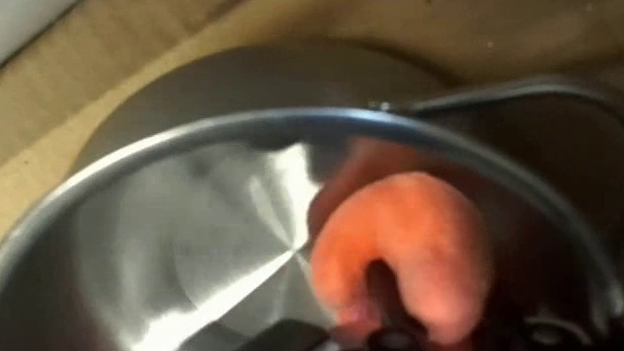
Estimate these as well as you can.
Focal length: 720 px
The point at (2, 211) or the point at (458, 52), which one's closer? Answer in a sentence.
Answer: Checking the point at (458, 52) against the point at (2, 211), the one with less depth is the point at (458, 52).
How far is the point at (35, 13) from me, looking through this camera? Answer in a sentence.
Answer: The point at (35, 13) lies at roughly 163 mm from the camera.
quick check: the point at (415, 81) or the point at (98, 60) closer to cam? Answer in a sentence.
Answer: Measured from the camera, the closer of the point at (415, 81) and the point at (98, 60) is the point at (415, 81).
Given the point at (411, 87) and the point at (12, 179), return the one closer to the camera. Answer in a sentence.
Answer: Depth-wise, of the point at (411, 87) and the point at (12, 179), the nearer is the point at (411, 87).
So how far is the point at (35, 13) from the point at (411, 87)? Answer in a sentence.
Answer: Measured point to point, the point at (35, 13) and the point at (411, 87) are 84 mm apart.
